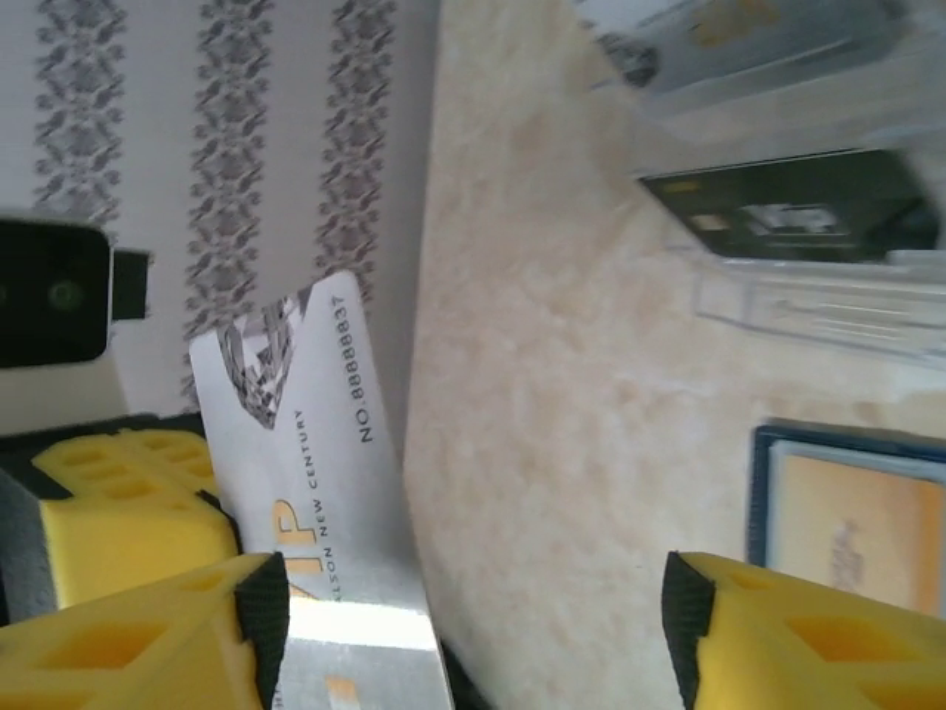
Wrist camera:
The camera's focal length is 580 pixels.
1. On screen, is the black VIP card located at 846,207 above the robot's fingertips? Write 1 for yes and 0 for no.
1.
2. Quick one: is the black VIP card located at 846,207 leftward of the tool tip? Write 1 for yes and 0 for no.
0
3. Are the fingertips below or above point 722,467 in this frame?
Below.
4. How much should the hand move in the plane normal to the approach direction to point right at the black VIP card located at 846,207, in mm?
102mm right and 42mm up.
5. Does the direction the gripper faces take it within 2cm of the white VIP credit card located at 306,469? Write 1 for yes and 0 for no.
0
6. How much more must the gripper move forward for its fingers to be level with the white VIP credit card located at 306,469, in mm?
19mm.
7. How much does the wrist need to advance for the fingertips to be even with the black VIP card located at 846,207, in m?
0.091m.
